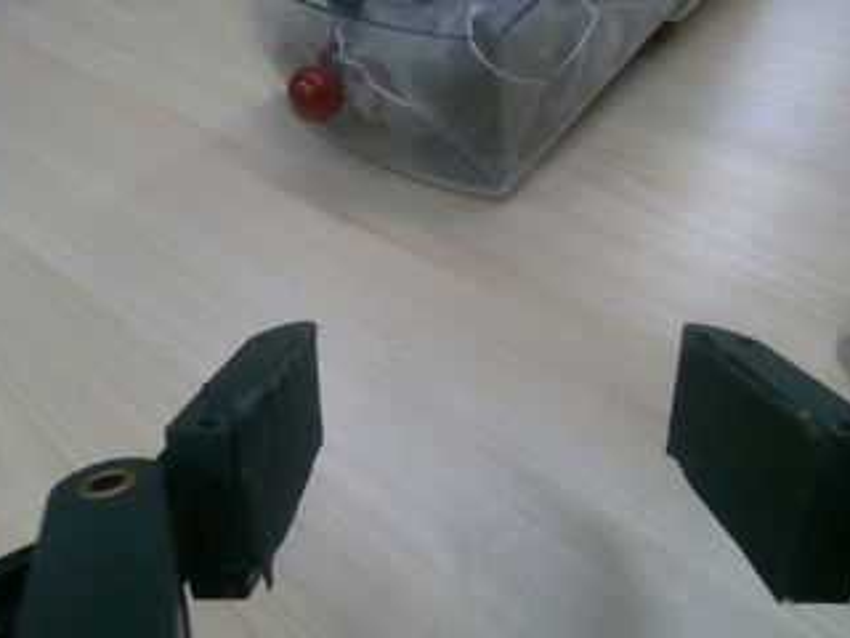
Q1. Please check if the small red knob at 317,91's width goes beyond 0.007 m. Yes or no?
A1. Yes

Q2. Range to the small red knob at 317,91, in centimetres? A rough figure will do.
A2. It's 18 cm away.

